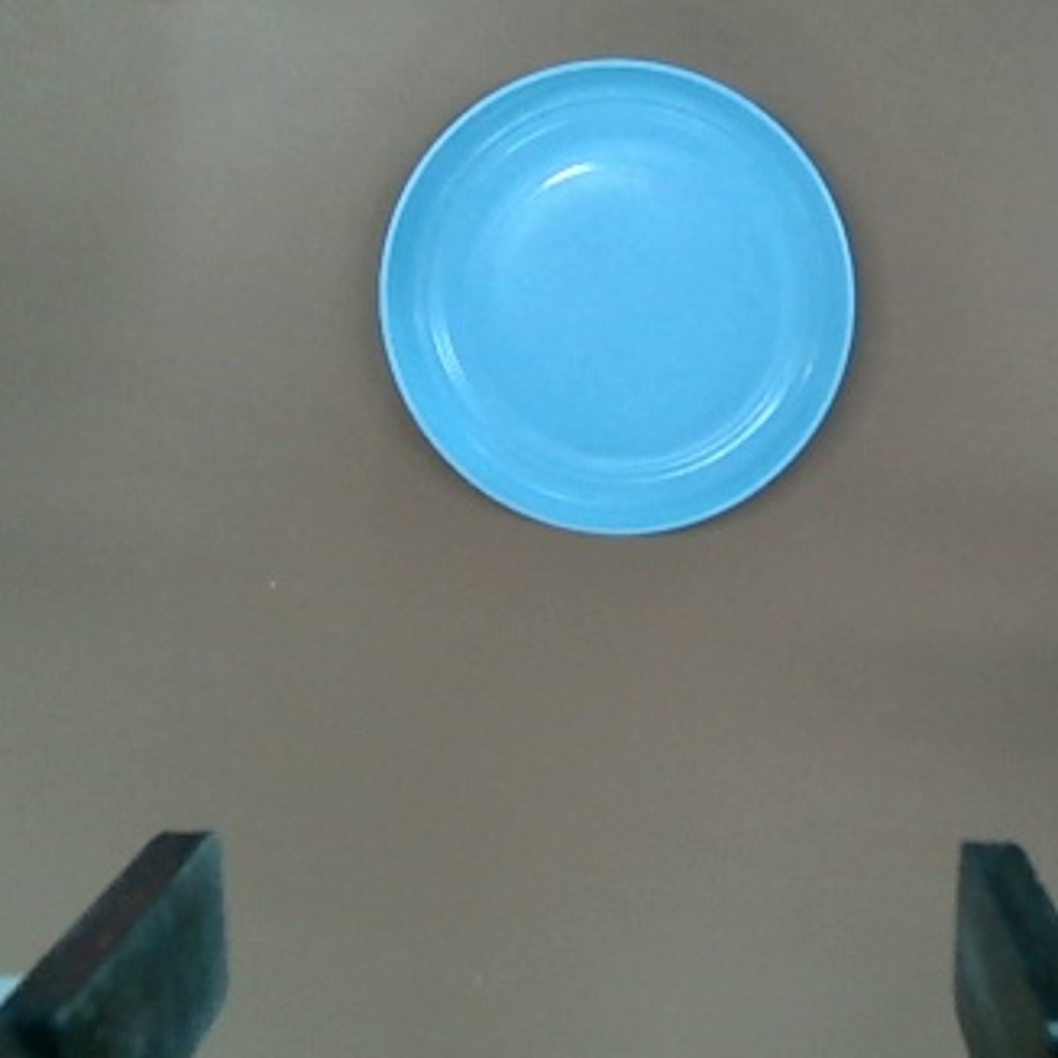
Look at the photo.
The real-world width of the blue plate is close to 200 mm.
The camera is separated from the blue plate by 543 mm.
